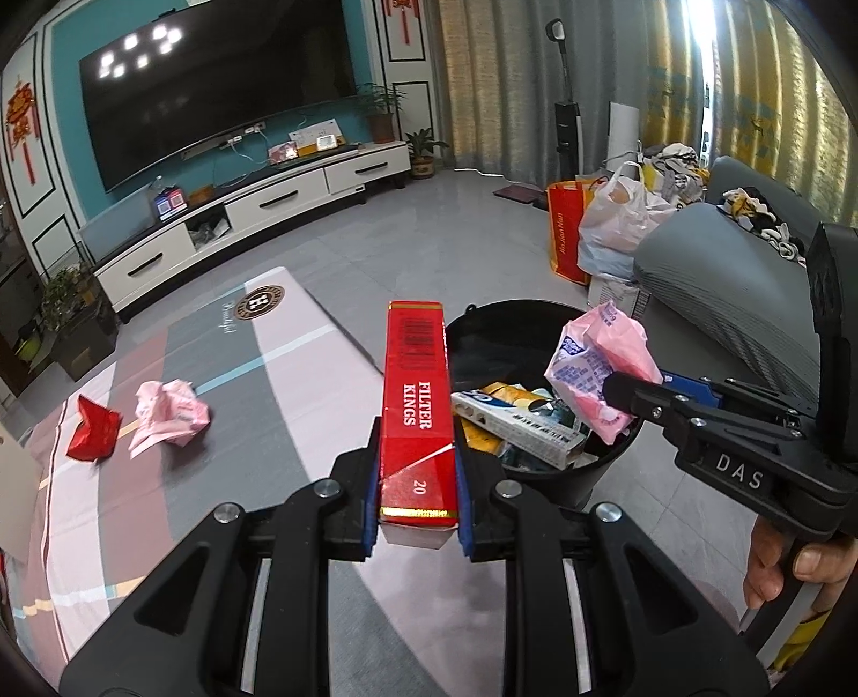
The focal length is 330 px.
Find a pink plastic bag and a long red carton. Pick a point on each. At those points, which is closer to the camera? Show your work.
Pink plastic bag: pixel (603, 342), depth: about 14.8 cm
Long red carton: pixel (418, 514), depth: about 8.2 cm
Depths: 8.2 < 14.8
Closer to the camera: long red carton
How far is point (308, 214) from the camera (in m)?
1.794
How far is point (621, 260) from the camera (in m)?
0.800
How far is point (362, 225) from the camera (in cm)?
167.0
